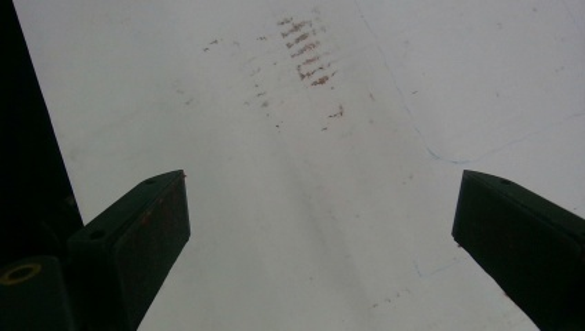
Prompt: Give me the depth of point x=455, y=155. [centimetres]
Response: 26.3 centimeters

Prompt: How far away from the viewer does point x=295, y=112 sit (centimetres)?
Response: 26.8 centimeters

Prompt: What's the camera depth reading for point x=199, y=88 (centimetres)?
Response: 27.1 centimeters

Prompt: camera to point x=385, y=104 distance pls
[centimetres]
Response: 26.9 centimeters

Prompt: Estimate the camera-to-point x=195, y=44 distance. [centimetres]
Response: 27.6 centimeters

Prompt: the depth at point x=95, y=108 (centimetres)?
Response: 26.9 centimeters

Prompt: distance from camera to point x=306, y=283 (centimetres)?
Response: 25.0 centimeters

